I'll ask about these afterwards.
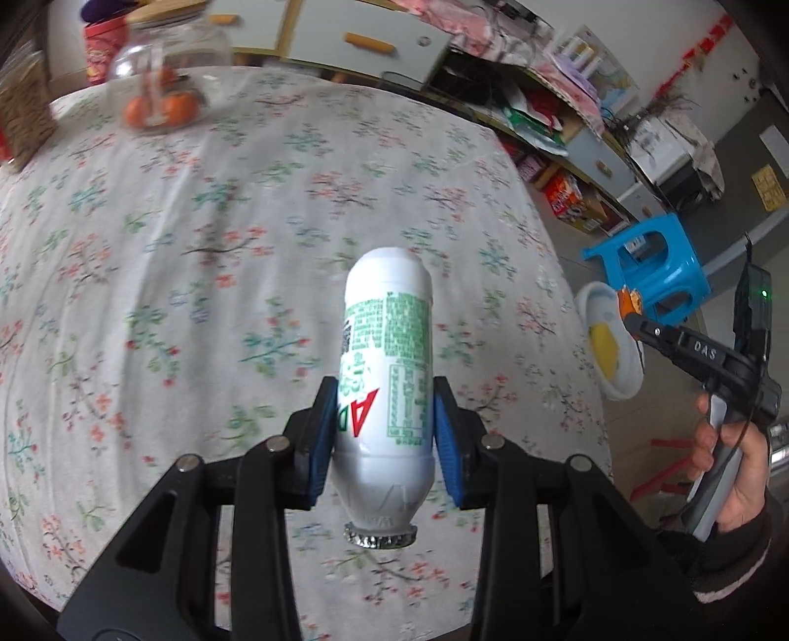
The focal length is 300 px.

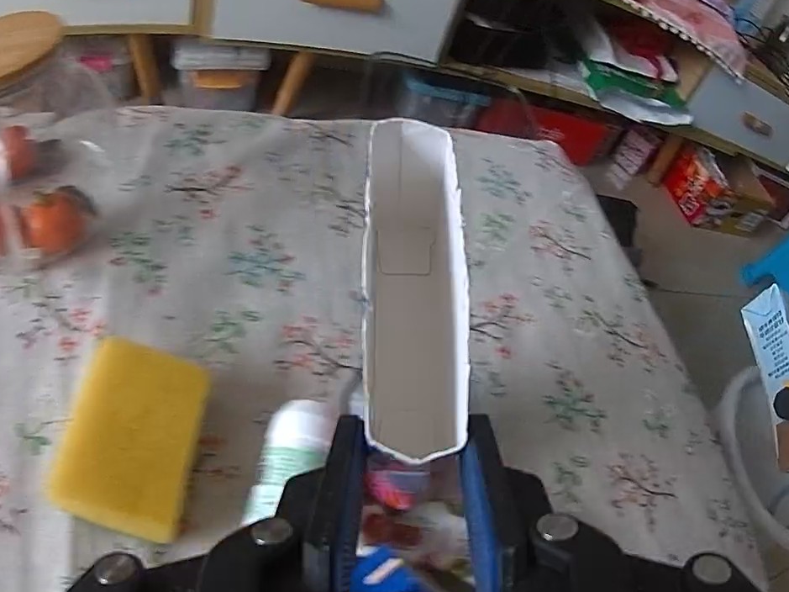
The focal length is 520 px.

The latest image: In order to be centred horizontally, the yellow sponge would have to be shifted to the right.
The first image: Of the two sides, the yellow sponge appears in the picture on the right.
